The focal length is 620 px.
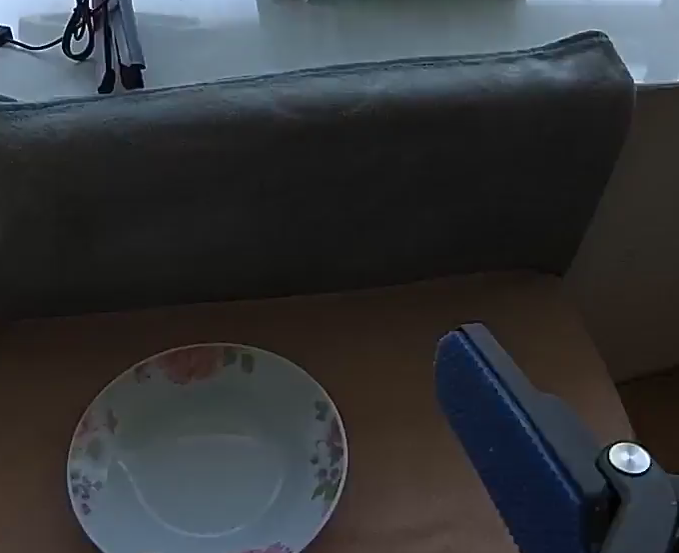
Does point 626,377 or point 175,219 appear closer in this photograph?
point 175,219

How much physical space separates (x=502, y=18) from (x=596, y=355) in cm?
28.4

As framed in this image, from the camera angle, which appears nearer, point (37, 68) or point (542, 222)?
point (37, 68)

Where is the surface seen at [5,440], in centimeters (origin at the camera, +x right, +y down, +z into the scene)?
(-23.7, 13.3, 40.0)

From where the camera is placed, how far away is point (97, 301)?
450 mm

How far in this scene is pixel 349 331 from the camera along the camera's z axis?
493 mm

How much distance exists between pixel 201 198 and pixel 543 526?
0.339 metres

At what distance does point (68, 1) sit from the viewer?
0.503m

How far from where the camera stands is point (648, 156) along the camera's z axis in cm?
44.8

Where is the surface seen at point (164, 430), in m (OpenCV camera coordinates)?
(-0.117, 0.111, 0.413)

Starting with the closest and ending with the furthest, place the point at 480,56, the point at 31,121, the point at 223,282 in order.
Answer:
the point at 31,121 → the point at 480,56 → the point at 223,282

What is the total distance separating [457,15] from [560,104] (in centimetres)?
13.8

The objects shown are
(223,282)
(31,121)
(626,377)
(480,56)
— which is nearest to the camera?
(31,121)

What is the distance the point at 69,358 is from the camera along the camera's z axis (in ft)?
1.486

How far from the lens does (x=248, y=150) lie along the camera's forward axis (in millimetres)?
368

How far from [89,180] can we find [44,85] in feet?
0.315

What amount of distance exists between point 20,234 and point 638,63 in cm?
47.8

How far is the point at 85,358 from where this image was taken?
0.456m

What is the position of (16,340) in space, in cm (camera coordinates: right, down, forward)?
(-26.1, 6.1, 45.8)

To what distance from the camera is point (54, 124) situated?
13.53 inches

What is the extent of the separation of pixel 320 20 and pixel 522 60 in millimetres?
167

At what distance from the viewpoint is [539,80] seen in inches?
15.12

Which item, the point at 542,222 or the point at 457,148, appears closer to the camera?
the point at 457,148
